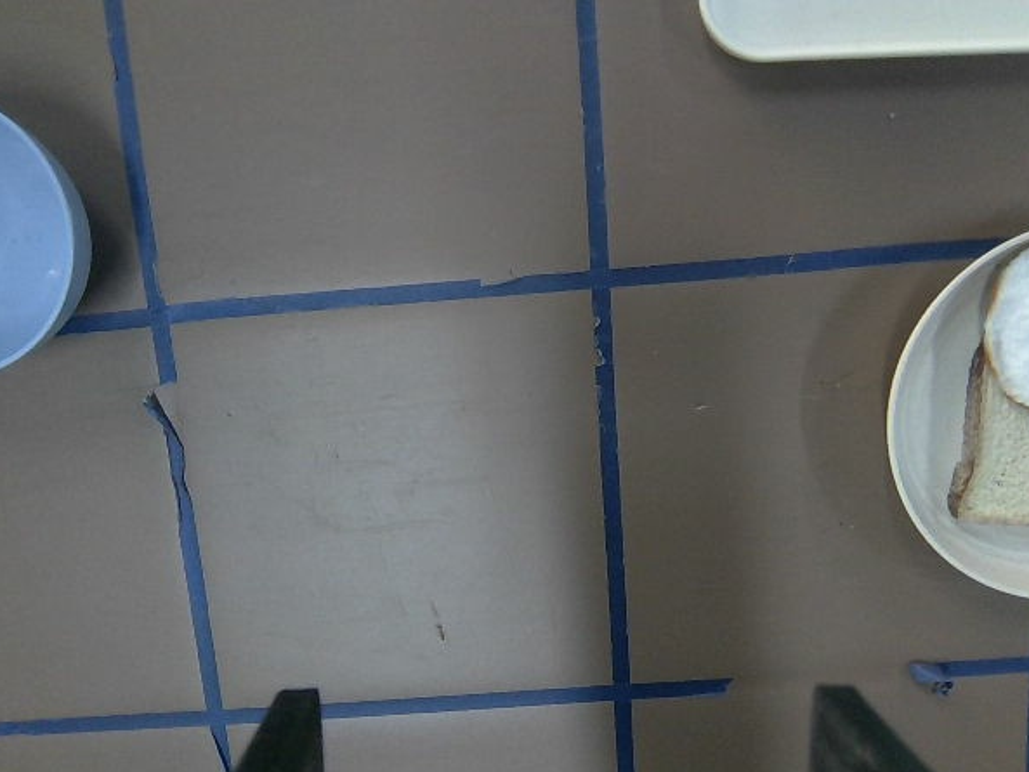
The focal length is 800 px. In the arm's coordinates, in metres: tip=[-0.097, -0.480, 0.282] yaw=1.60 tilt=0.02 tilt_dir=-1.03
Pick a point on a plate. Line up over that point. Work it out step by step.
Plate: at (1000, 556)
Where the gripper would land: (531, 459)
Error right in the image ≈ 0.256 m
Error up in the image ≈ -0.059 m
Image right, in the arm's axes = (cos(yaw), sin(yaw)) = (cos(1.60), sin(1.60)) = (-0.029, 1.000)
Image up, in the arm's axes = (-sin(yaw), cos(yaw)) = (-1.000, -0.029)
Move = error right × image right + error up × image up = 0.256 × (-0.029, 1.000) + (-0.059) × (-1.000, -0.029) = (0.052, 0.258) m
Goal = tip + move = (-0.097, -0.480) + (0.052, 0.258) = (-0.045, -0.222) m
Distance to move = √(0.052² + 0.258²) = 0.263 m
Already lined up (within 0.02 m)? 0.263 ≥ 0.02, so no
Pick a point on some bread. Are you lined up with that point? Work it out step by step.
Bread: at (1000, 481)
Where the gripper would land: (531, 459)
Error right in the image ≈ 0.249 m
Error up in the image ≈ -0.014 m
Image right, in the arm's axes = (cos(yaw), sin(yaw)) = (cos(1.60), sin(1.60)) = (-0.029, 1.000)
Image up, in the arm's axes = (-sin(yaw), cos(yaw)) = (-1.000, -0.029)
Move = error right × image right + error up × image up = 0.249 × (-0.029, 1.000) + (-0.014) × (-1.000, -0.029) = (0.007, 0.249) m
Goal = tip + move = (-0.097, -0.480) + (0.007, 0.249) = (-0.090, -0.231) m
Distance to move = √(0.007² + 0.249²) = 0.249 m
Lined up (within 0.02 m)? 0.249 ≥ 0.02, so no
